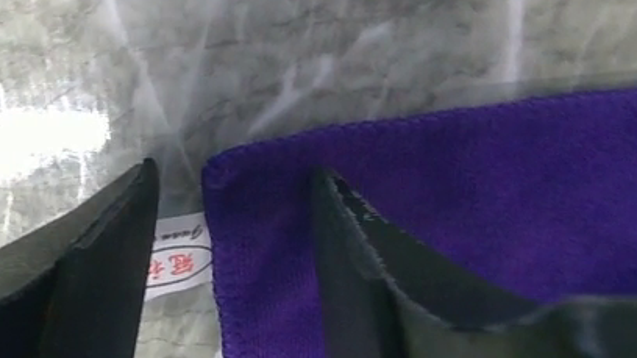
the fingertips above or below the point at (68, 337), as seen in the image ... above
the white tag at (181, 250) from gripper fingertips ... 2.7 cm
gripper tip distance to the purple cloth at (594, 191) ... 9.3 cm
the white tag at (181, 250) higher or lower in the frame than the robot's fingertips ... lower
